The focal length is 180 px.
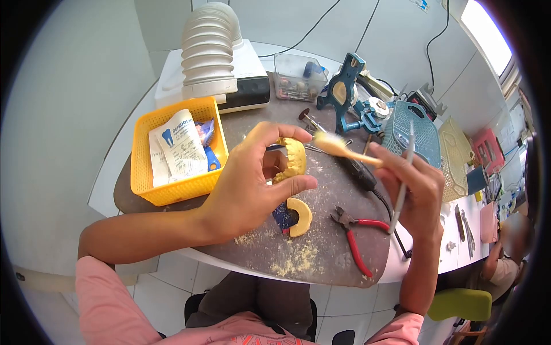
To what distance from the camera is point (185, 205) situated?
0.736 feet

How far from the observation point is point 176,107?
228 mm

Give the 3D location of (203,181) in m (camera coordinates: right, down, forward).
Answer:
(-0.075, 0.004, 0.193)

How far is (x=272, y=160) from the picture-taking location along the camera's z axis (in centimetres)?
20.6

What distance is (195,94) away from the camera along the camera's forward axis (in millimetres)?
149

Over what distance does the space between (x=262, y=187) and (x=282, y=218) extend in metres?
0.09

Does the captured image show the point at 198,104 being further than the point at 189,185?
Yes

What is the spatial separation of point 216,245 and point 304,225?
11.8cm

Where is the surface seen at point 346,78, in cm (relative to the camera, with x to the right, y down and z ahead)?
(11.8, -15.0, 22.0)

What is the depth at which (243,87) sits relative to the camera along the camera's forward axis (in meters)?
0.25

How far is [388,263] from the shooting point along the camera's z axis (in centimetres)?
22.4

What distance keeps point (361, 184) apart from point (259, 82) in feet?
0.77

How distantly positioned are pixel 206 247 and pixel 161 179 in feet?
0.39

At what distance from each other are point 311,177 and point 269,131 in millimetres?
62

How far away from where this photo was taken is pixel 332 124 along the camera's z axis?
0.32m

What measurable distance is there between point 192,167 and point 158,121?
0.347ft

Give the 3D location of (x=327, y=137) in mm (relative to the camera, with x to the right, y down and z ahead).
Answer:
(57, -39, 162)

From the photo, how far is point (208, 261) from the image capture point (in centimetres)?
20.3

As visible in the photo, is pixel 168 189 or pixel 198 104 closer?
pixel 168 189

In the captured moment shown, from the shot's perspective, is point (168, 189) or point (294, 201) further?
point (294, 201)

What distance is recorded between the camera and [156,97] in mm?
222
